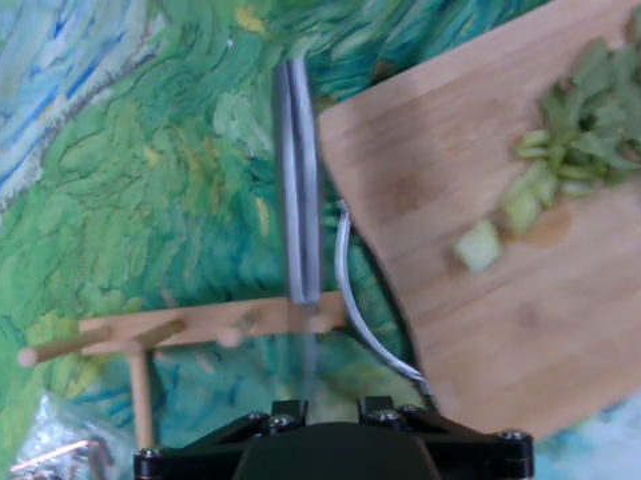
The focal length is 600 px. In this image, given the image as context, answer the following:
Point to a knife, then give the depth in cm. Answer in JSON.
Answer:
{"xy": [298, 187], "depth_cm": 29.1}

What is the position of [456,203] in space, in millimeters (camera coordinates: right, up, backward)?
(80, 22, -352)

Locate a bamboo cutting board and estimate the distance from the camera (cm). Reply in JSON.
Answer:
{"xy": [574, 320], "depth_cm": 35.0}

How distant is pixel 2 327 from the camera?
0.371 meters

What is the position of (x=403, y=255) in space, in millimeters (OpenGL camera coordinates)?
(50, -9, -358)

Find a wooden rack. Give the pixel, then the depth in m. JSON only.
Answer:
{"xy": [174, 331], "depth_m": 0.347}

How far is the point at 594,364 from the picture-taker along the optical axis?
0.350m

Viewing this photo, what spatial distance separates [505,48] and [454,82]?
0.037m

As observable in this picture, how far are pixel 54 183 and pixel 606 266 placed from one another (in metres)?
0.329

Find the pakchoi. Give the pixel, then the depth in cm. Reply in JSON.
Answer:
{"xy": [601, 127], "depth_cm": 34.9}

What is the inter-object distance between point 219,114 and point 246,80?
1.01 inches

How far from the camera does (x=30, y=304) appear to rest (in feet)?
1.194

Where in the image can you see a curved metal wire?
[354,307]

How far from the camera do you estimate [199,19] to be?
36.5 cm

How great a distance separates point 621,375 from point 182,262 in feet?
0.885

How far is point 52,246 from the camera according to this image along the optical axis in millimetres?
361

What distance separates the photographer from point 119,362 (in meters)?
0.374

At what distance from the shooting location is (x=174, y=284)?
370 millimetres

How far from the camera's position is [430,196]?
0.353 metres
